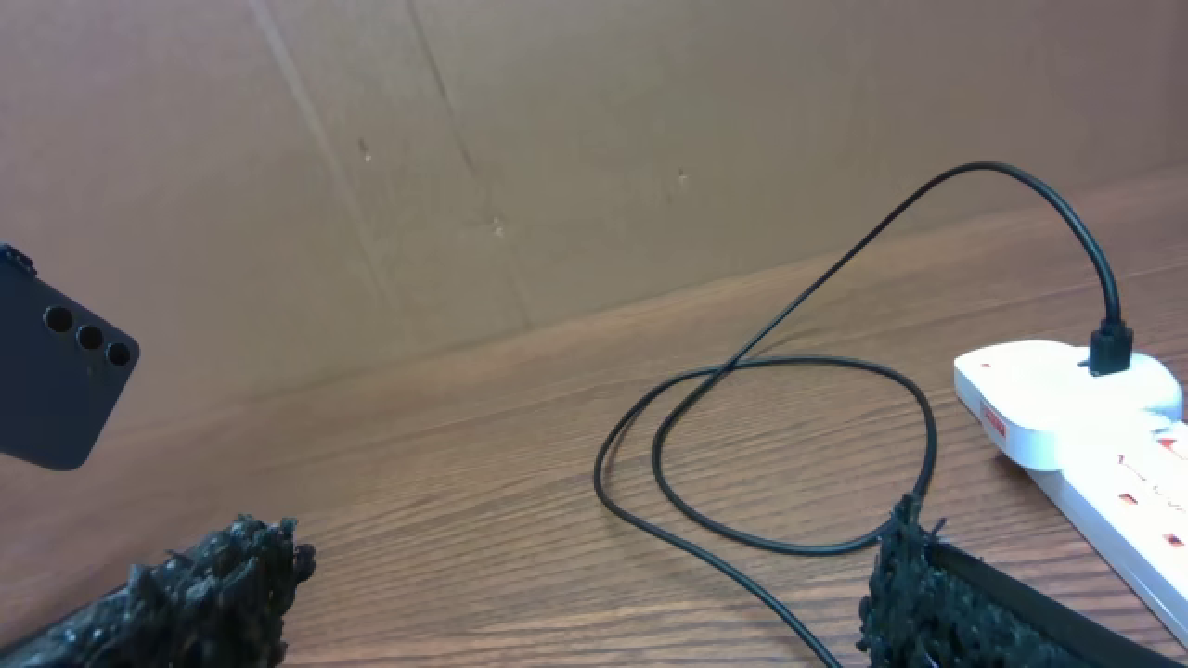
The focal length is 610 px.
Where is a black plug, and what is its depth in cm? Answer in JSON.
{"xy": [1110, 342], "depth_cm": 25.8}
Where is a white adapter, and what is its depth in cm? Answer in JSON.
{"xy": [1086, 427], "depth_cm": 25.9}
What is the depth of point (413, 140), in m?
0.588
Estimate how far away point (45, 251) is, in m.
0.676
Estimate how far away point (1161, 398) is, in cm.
25.2
